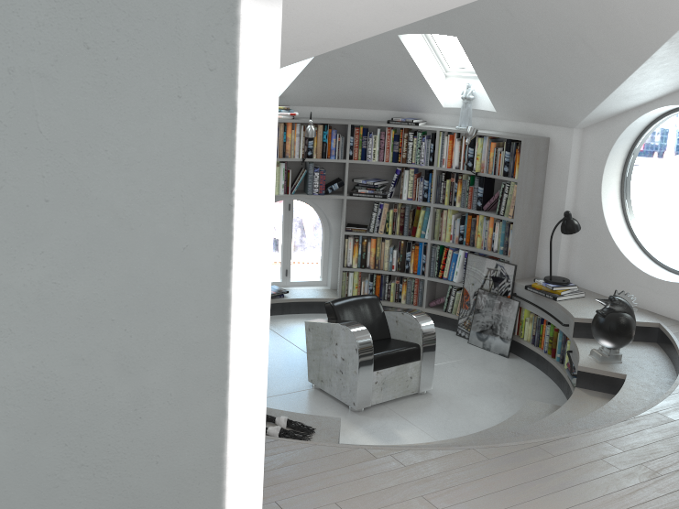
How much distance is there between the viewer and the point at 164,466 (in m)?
2.94

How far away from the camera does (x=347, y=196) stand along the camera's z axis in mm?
8423

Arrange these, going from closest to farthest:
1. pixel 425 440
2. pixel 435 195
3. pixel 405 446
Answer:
1. pixel 405 446
2. pixel 425 440
3. pixel 435 195

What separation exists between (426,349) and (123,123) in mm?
4500

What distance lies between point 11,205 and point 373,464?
7.91ft

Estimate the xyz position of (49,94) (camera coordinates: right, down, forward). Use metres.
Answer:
(-0.88, -0.48, 2.42)

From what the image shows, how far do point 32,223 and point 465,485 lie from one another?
8.23 feet

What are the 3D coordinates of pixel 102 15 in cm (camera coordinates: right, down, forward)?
(-73, -73, 245)

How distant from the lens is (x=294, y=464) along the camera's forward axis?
4116mm

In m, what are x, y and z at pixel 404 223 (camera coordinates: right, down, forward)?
(0.68, -0.32, 8.46)

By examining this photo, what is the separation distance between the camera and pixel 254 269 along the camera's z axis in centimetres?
295

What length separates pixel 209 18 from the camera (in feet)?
8.64

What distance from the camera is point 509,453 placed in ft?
14.4

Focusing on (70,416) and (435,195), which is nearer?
(70,416)

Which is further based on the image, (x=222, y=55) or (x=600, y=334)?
(x=600, y=334)

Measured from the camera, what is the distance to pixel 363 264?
8.60 metres

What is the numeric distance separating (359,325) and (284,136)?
2589 millimetres

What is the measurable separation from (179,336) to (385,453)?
5.94ft

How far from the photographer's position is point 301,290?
8887mm

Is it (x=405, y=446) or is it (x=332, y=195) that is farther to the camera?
(x=332, y=195)

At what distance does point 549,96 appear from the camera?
23.1ft

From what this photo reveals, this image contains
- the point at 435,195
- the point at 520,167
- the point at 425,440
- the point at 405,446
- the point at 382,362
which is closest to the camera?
the point at 405,446

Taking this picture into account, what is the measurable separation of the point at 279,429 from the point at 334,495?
3.19 feet
